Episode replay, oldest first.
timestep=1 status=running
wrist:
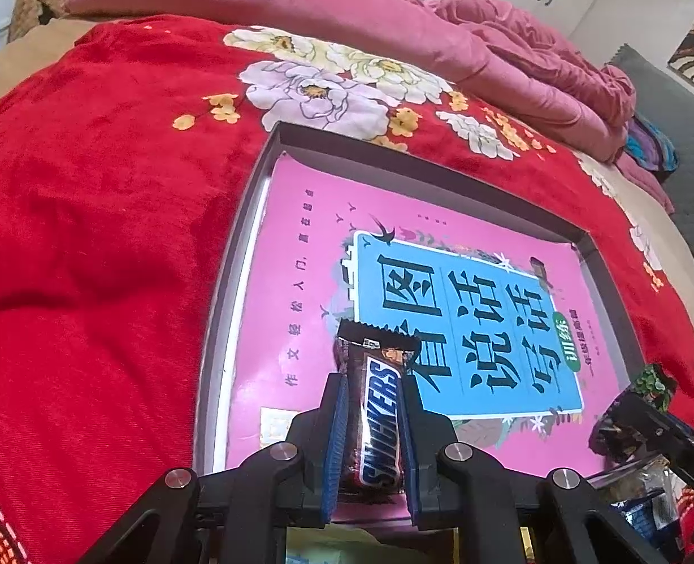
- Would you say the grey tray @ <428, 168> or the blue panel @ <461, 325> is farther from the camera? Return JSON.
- {"estimate": "grey tray"}
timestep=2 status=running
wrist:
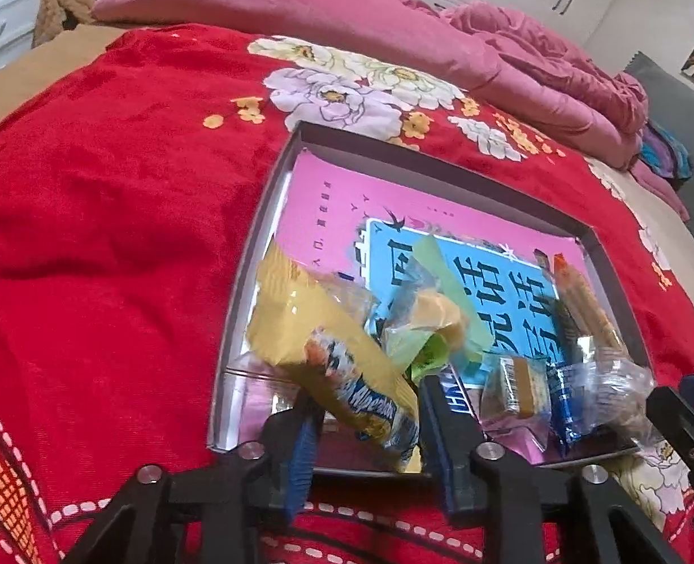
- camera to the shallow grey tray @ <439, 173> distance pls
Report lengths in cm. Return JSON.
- {"estimate_cm": 27.1}
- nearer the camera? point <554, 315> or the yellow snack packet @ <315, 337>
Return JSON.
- {"estimate": "yellow snack packet @ <315, 337>"}
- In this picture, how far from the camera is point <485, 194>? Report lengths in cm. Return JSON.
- {"estimate_cm": 28.3}
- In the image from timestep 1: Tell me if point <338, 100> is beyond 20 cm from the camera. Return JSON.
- {"estimate": true}
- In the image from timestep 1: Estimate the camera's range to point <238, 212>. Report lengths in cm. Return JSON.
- {"estimate_cm": 15.7}
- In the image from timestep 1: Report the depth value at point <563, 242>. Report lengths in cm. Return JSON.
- {"estimate_cm": 28.8}
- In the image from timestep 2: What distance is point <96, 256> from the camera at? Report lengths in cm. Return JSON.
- {"estimate_cm": 16.3}
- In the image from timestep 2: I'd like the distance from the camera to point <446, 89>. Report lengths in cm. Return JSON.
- {"estimate_cm": 44.0}
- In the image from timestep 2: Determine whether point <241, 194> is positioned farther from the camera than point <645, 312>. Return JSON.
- {"estimate": false}
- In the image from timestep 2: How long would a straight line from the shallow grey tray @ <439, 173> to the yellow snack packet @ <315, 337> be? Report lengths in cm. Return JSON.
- {"estimate_cm": 22.8}
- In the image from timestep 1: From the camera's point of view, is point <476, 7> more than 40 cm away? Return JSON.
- {"estimate": true}
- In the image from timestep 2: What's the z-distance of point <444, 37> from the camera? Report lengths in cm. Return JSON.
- {"estimate_cm": 51.7}
